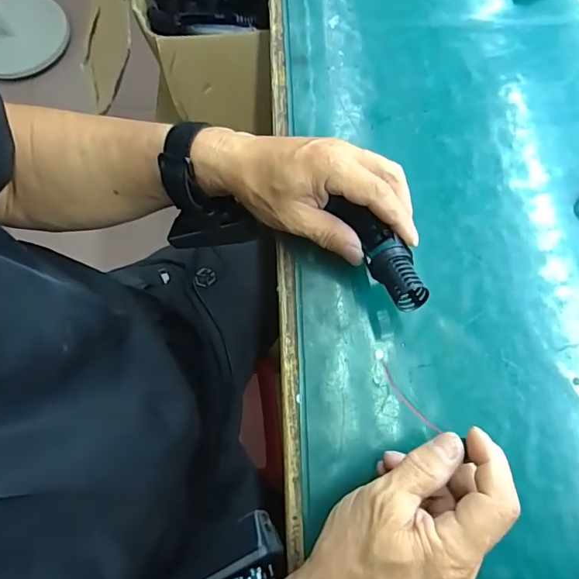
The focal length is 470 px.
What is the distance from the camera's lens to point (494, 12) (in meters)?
0.43

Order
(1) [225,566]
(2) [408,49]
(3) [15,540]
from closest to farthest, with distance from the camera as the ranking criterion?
(3) [15,540] < (1) [225,566] < (2) [408,49]

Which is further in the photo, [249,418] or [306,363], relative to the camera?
[249,418]

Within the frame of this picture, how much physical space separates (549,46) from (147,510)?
51.9 centimetres

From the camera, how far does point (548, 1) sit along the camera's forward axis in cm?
44.7

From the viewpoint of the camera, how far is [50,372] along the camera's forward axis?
297mm

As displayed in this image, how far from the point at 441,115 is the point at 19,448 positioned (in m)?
0.39

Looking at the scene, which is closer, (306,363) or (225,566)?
(225,566)

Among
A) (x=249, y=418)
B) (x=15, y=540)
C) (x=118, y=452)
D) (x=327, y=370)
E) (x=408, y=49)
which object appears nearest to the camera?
(x=15, y=540)

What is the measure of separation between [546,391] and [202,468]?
1.000 ft

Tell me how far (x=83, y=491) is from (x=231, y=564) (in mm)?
97

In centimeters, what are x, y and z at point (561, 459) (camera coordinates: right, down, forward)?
(19.6, 12.2, 31.8)

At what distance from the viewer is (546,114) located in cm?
39.8

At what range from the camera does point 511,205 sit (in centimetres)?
37.7

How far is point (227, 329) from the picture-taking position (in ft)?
1.96

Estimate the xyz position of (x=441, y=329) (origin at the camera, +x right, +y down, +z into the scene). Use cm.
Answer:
(11.9, 3.1, 35.4)

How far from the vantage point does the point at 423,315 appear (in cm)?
35.9

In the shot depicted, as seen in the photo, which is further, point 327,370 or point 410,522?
point 327,370

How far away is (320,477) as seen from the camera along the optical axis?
330mm

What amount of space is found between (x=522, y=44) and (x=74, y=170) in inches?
16.04

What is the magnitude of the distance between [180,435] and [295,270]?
16.0 cm

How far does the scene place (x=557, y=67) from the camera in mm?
409

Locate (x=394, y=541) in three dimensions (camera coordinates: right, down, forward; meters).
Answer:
(0.055, 0.130, 0.238)
